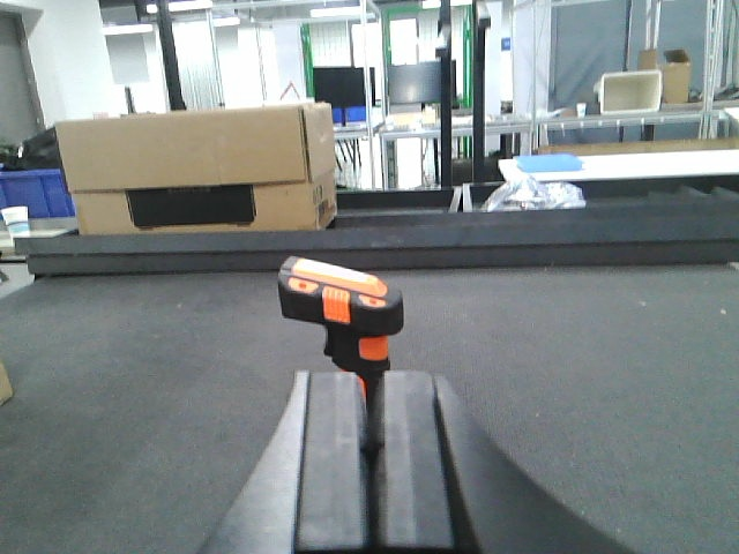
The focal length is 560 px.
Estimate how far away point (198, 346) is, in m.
0.761
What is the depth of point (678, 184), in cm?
163.4
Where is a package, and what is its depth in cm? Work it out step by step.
Position in the image: (252, 167)
Opposite edges: (65, 174), (334, 165)
Size in pixels = sqrt((334 - 65)^2 + (174 - 165)^2) = 269 px
True size: about 51.2 cm
Depth = focal length * true size / size in pixels = 560 * 51.2 / 269 = 106.6 cm
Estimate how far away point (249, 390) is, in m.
0.636
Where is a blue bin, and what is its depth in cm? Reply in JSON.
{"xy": [39, 189], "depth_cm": 198.6}
